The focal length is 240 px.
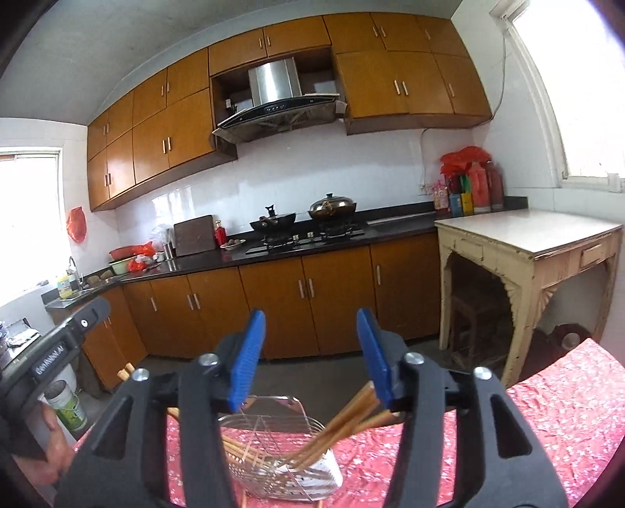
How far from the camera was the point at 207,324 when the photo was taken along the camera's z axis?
1.420 meters

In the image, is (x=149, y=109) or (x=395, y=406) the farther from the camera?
(x=149, y=109)

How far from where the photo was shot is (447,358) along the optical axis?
1.138m

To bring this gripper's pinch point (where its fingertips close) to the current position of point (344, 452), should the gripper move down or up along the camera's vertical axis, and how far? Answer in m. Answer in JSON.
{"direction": "down", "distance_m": 0.263}

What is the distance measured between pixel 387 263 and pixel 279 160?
3.604 ft

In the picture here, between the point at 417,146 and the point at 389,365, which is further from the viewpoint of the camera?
the point at 417,146

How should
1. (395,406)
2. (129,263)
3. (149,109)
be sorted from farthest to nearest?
(129,263), (149,109), (395,406)

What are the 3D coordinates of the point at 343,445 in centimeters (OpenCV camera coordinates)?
(4.9, 29.6, 28.4)

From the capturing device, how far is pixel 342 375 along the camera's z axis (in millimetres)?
1257

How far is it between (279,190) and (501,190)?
65.38 inches

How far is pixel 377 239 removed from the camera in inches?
47.98

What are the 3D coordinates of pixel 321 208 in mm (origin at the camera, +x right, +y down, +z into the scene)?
(57, -279, 1411)

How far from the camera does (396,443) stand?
264 millimetres

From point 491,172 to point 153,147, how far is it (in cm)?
245.3

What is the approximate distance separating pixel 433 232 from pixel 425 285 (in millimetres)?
302

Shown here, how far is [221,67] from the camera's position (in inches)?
48.34

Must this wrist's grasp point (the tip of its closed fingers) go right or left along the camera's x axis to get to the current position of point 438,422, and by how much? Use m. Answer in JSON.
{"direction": "right", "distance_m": 0.034}

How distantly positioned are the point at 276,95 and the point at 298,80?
0.186m

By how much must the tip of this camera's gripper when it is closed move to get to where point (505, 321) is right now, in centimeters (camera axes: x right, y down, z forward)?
(88.7, 26.6, 67.3)

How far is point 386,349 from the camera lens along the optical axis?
0.084m

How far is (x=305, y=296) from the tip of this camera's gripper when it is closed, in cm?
120.7

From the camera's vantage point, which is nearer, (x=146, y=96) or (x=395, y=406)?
(x=395, y=406)

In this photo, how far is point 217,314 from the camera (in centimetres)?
139.6

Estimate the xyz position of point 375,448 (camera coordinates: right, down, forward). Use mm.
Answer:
(97, 292, 266)

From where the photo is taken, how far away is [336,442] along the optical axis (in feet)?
0.554

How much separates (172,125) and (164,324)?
1463 millimetres

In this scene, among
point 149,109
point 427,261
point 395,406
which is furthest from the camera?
point 149,109
